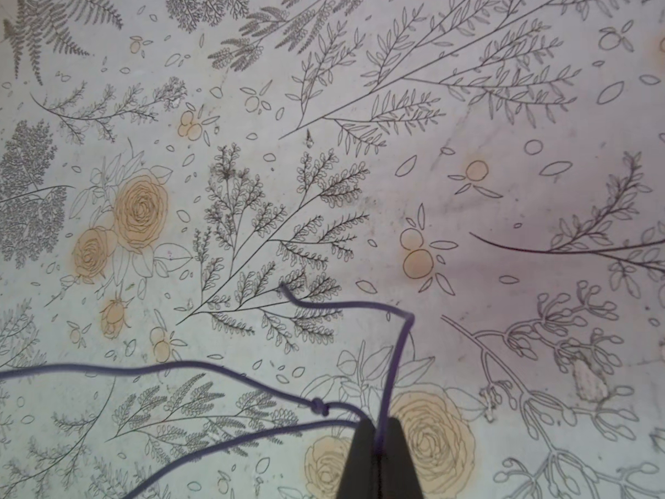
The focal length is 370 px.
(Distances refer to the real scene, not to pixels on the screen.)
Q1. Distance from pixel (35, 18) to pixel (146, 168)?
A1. 0.155 metres

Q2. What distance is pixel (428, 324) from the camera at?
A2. 0.146 metres

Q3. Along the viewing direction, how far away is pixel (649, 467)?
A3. 0.112 metres

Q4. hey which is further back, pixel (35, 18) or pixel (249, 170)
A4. Pixel (35, 18)

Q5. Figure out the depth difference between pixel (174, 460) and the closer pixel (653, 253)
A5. 0.082 metres

